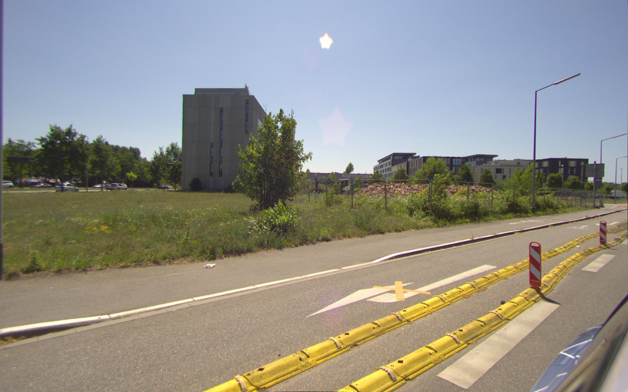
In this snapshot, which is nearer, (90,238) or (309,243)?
(90,238)

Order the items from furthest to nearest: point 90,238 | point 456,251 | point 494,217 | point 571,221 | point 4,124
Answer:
point 571,221
point 494,217
point 456,251
point 90,238
point 4,124

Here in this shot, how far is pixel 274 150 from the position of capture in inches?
683

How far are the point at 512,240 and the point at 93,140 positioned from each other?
69.3m

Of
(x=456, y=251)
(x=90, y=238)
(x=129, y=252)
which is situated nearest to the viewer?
(x=129, y=252)

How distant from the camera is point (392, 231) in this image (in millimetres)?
11351

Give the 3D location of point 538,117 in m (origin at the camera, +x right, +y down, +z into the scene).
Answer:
(15.56, -4.87, 22.07)

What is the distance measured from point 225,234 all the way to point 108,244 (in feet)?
7.89

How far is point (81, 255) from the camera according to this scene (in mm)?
6202

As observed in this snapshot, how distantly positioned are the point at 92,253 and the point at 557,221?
67.6 feet

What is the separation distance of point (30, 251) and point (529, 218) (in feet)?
72.6

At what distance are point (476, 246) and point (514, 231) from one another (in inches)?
184

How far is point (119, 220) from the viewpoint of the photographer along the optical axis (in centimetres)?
1054

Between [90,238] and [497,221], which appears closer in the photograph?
[90,238]

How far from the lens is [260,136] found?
56.4 ft

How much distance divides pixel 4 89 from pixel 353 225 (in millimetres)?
9116

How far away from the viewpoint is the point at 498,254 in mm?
8021

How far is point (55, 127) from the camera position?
171ft

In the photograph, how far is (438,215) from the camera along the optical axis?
14.0m

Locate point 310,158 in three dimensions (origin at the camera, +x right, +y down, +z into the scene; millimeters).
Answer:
(29, -1634, 16300)

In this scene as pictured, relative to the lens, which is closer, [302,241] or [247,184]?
[302,241]

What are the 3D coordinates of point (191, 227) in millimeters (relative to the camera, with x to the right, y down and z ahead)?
(-3069, 869, 8393)

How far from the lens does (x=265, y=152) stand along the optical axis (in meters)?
15.7
